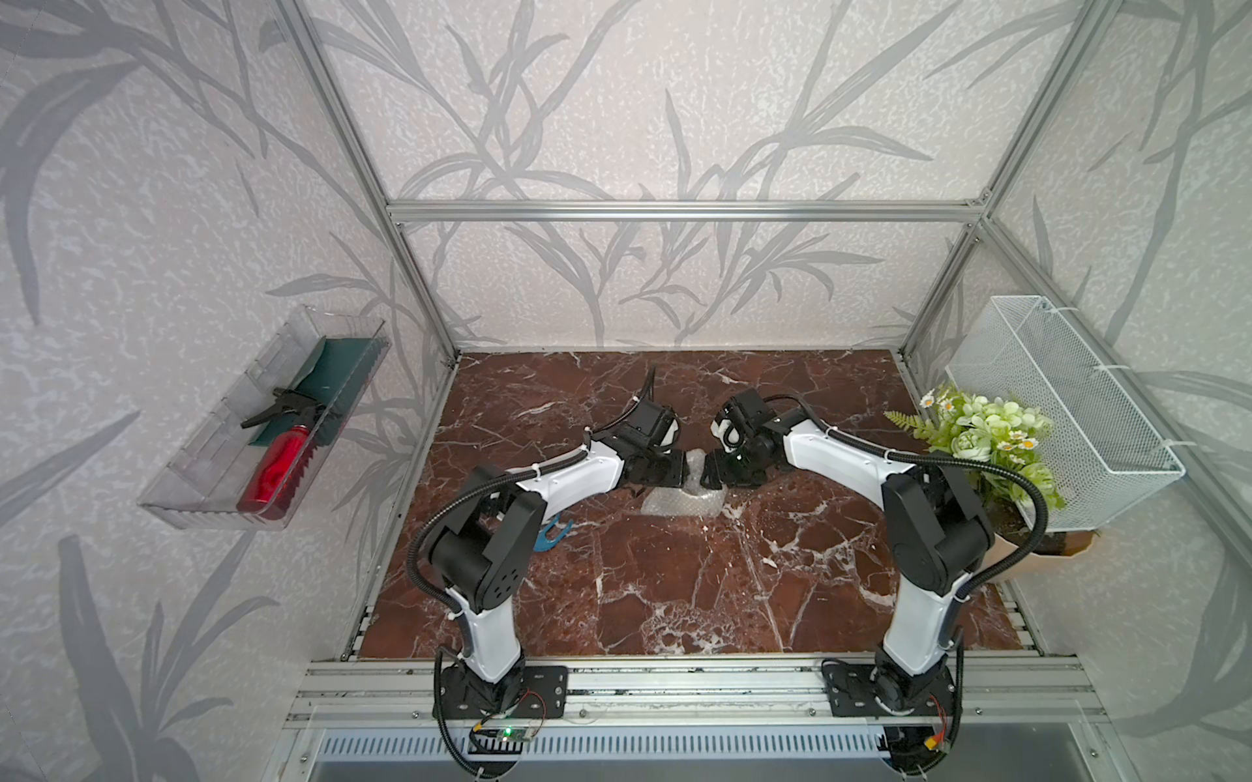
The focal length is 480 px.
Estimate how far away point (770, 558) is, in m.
0.893
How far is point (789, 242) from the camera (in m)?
1.046
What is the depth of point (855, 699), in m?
0.739
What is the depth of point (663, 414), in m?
0.761
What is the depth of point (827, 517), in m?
0.951
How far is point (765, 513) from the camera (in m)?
0.948
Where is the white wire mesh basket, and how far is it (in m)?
(1102, 463), 0.599 m
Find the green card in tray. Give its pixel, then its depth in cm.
(352, 364), 70.0 cm
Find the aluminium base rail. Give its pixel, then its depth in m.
(386, 692), 0.765 m
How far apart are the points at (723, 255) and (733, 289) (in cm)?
9.7
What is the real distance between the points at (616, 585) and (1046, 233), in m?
0.980
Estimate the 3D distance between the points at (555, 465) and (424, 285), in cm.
72.5
